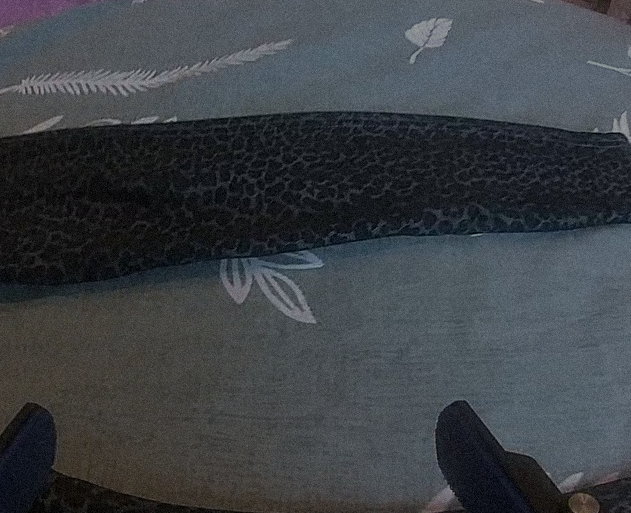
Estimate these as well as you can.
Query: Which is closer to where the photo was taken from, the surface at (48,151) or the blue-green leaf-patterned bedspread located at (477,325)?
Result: blue-green leaf-patterned bedspread located at (477,325)
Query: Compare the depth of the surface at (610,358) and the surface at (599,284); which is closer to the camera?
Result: surface at (610,358)
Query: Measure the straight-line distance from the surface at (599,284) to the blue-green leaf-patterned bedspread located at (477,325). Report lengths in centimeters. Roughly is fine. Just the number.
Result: 10
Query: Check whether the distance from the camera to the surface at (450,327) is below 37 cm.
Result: yes
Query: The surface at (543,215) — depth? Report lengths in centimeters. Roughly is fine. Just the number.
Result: 28
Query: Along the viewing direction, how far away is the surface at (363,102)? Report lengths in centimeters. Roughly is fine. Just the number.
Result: 37
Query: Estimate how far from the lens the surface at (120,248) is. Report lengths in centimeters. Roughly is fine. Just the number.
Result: 25
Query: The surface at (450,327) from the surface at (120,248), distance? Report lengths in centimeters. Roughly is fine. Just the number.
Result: 18
